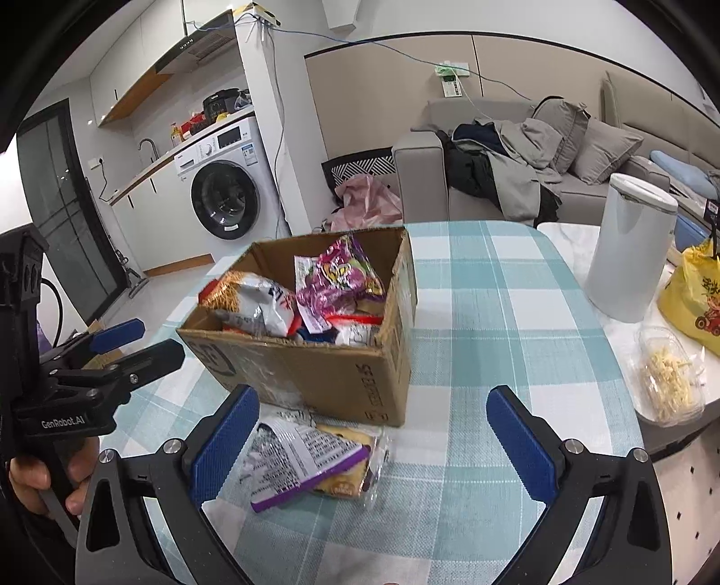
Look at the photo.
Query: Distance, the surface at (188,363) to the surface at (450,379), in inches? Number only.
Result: 14.6
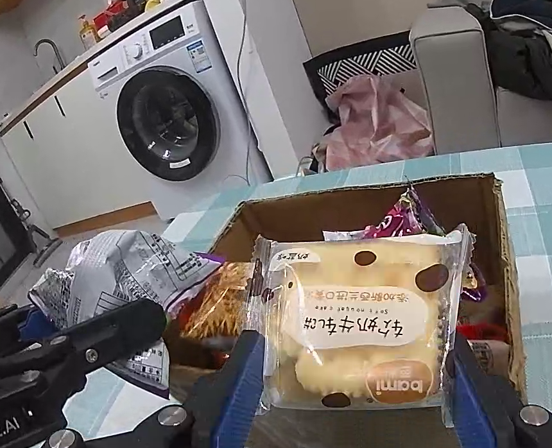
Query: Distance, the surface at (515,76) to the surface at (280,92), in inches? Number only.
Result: 37.4
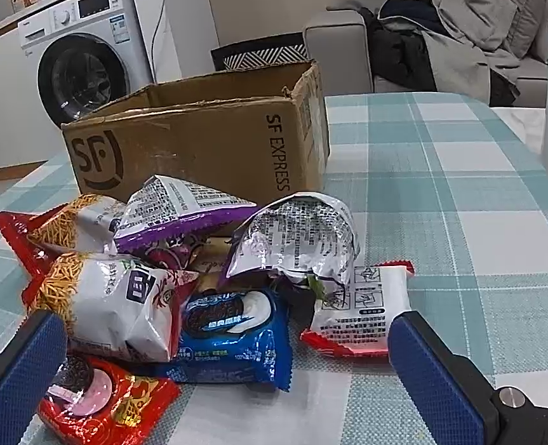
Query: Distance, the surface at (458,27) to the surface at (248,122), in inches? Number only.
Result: 52.2
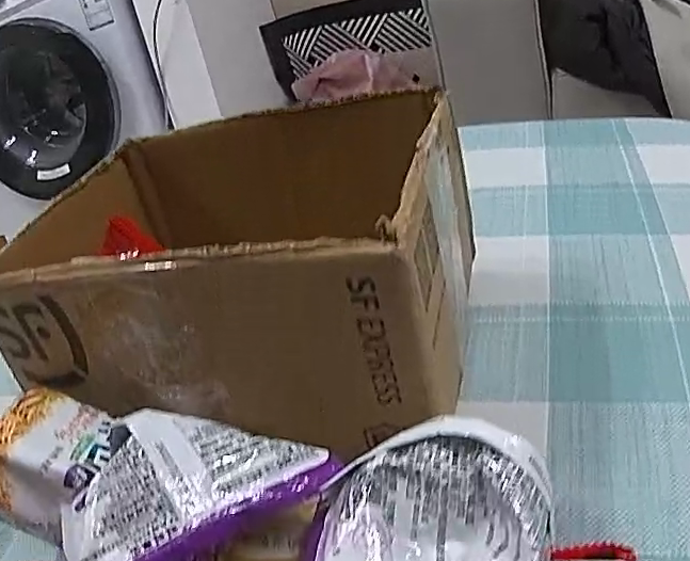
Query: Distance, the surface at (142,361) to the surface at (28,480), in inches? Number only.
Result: 2.7
